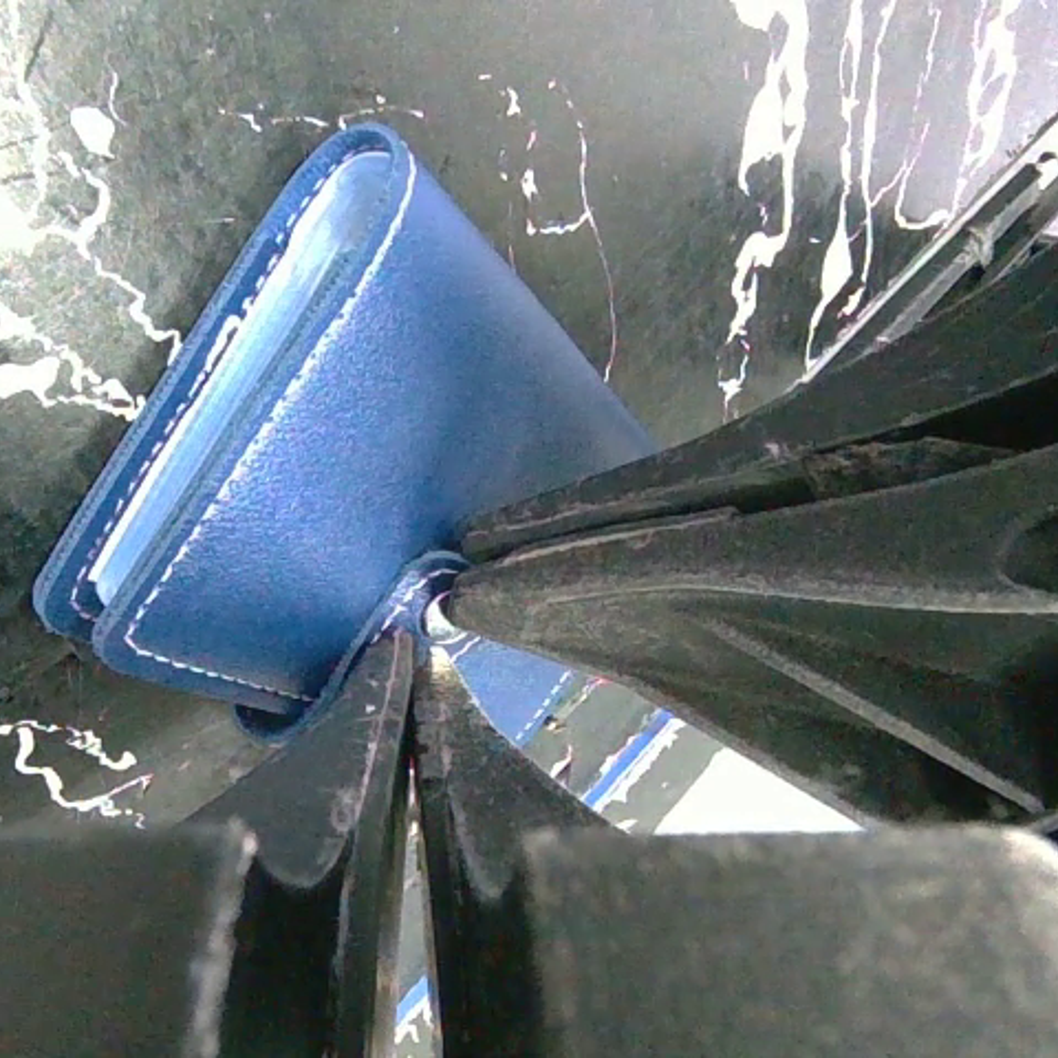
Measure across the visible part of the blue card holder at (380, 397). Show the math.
Physical span ≈ 7.7 cm
Opposite edges: (87, 638), (513, 275)
Span in the image = √((513 − 87)² + (638 − 275)²) = 560 px
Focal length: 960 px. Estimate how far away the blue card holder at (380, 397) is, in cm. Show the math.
Depth = focal length × physical span ÷ span in the image = 960 × 7.7 ÷ 560 = 13.2 cm
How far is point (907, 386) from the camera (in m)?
0.106
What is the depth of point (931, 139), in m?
0.245
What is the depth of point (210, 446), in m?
0.120
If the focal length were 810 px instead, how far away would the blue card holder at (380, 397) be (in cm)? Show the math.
Depth = focal length × physical span ÷ span in the image = 810 × 7.7 ÷ 560 = 11.1 cm
